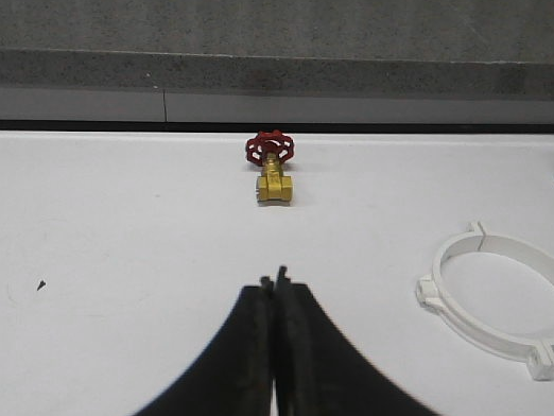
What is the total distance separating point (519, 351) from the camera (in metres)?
0.392

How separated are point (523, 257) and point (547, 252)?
2.0 centimetres

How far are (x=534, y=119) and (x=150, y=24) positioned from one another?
1.578 feet

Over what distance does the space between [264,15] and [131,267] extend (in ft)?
1.100

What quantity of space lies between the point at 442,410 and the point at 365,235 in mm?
177

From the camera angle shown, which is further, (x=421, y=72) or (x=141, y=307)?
(x=421, y=72)

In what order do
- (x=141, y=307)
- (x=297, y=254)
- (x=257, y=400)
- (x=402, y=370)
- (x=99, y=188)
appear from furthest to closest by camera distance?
(x=99, y=188) > (x=297, y=254) > (x=141, y=307) > (x=402, y=370) > (x=257, y=400)

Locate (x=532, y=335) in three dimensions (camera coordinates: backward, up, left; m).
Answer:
(-0.416, -0.100, -0.201)

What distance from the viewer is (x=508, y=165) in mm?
604

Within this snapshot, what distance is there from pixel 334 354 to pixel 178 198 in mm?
443

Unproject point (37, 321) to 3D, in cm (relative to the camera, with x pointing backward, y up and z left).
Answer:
(-39.5, -8.5, 18.0)

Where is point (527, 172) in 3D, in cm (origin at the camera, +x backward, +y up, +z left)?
(-59.5, 4.0, -28.4)

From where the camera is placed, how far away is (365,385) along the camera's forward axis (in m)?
0.078

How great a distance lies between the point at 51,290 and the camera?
0.418m

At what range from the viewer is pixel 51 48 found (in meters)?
0.530

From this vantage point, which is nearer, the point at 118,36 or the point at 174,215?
the point at 174,215

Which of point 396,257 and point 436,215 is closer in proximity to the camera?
point 396,257

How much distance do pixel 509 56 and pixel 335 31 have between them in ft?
0.662

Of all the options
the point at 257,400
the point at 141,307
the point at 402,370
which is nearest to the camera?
the point at 257,400

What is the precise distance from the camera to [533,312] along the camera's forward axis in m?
0.436

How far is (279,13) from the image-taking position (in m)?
0.603

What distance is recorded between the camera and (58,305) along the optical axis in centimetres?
40.7

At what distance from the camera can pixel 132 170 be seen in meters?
0.549
